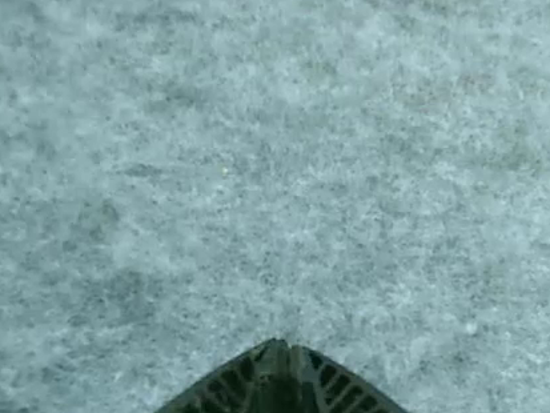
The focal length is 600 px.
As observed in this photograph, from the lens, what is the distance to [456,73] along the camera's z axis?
16.0 cm

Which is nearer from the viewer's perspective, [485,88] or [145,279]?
[145,279]

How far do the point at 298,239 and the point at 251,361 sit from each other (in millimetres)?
39

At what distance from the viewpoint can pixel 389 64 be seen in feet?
0.519

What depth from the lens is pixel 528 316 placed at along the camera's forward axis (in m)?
0.146

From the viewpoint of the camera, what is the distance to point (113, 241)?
0.139 metres

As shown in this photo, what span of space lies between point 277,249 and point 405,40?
66 millimetres

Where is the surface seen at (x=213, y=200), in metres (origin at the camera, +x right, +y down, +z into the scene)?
(-0.014, -0.001, 0.144)

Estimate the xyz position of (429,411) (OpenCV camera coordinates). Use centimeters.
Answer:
(3.7, 4.9, 13.8)

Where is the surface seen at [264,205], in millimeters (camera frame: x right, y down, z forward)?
(-3, 0, 145)

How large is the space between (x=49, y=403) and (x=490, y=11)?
148 millimetres

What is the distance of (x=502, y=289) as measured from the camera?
147mm

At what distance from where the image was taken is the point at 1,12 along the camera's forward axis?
0.491 feet

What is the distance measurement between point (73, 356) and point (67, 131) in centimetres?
5.1

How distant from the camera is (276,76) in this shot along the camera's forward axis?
0.504 feet

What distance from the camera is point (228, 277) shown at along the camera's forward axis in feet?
0.460

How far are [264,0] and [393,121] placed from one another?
0.045m

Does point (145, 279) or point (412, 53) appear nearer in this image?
point (145, 279)

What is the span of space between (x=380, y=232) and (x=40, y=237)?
3.07 inches

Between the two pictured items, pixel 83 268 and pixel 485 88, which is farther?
pixel 485 88

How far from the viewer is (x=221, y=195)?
0.475ft
